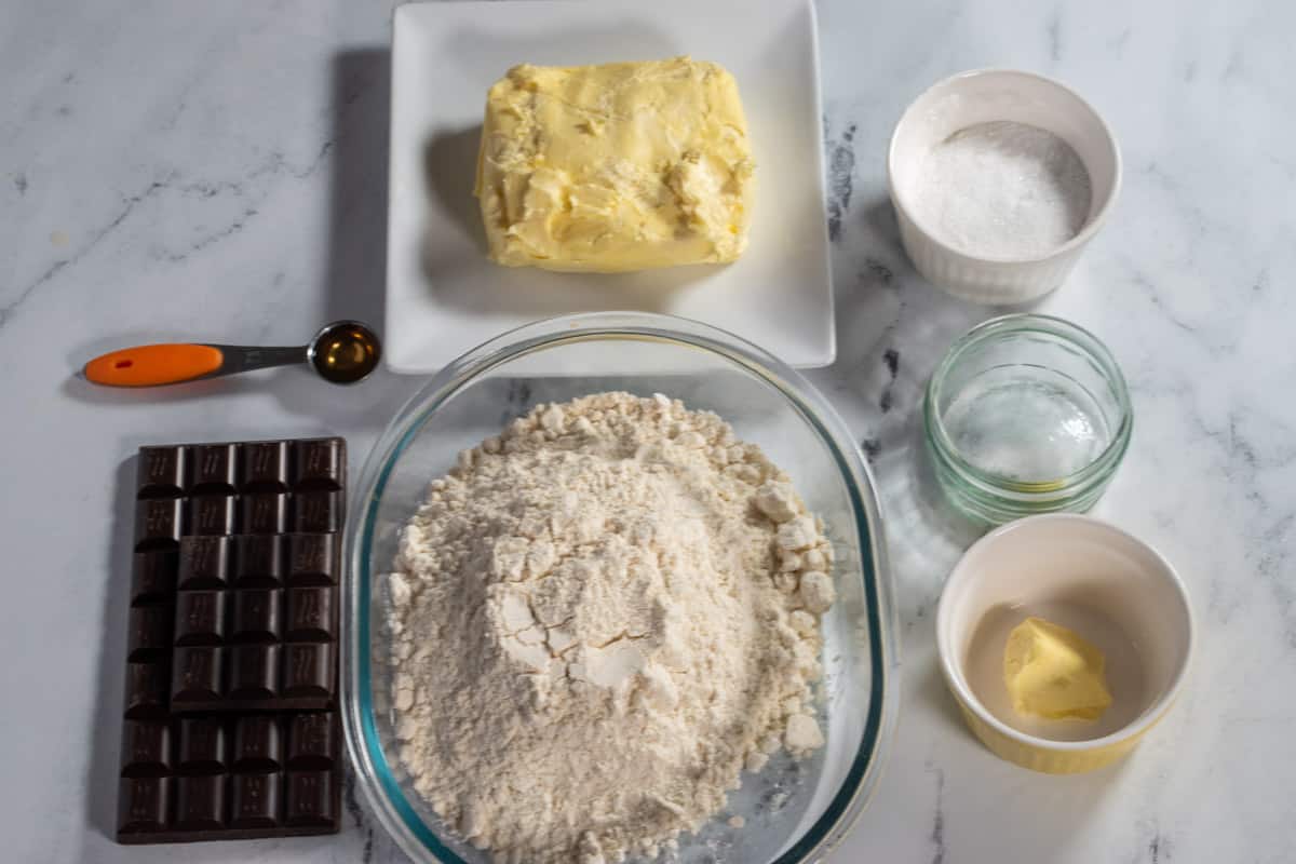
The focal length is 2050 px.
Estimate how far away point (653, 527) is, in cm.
71.6
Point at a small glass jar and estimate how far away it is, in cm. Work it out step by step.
Position in the image: (1026, 419)
Edges: (952, 501), (1096, 338)
Size in pixels = √((1096 - 952)² + (501 - 338)²) = 217 px
True size ≈ 8.5 cm
Distance = focal length · true size / size in pixels = 2050 · 8.5 / 217 = 80.3 cm
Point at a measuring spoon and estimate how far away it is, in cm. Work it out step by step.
Position in the image: (221, 361)
Edges: (84, 370), (380, 348)
Size in pixels = √((380 - 84)² + (370 - 348)²) = 297 px
True size ≈ 11.9 cm
Distance = focal length · true size / size in pixels = 2050 · 11.9 / 297 = 82.1 cm
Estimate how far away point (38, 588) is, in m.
0.819
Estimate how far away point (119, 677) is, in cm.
80.6
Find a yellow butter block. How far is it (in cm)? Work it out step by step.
Position in the image: (616, 166)
Edges: (478, 171), (751, 161)
Size in pixels = √((751 - 478)² + (171 - 161)²) = 273 px
True size ≈ 10.6 cm
Distance = focal length · true size / size in pixels = 2050 · 10.6 / 273 = 79.6 cm
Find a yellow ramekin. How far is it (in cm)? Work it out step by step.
Position in the image: (1057, 576)
Edges: (957, 565), (1182, 684)
Size in pixels = √((1182 - 957)² + (684 - 565)²) = 255 px
True size ≈ 9.3 cm
Distance = focal length · true size / size in pixels = 2050 · 9.3 / 255 = 74.8 cm
